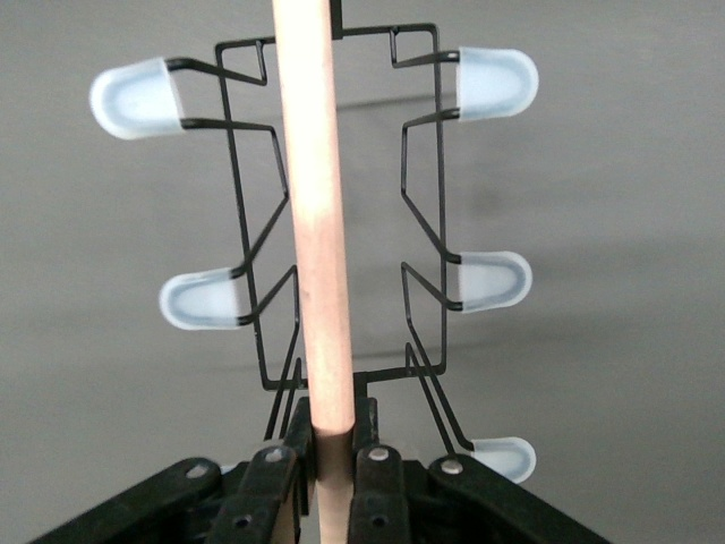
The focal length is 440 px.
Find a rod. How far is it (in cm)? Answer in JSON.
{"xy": [303, 33], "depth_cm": 11.4}
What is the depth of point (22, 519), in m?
0.514
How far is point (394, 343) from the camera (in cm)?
44.3
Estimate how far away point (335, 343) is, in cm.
13.5
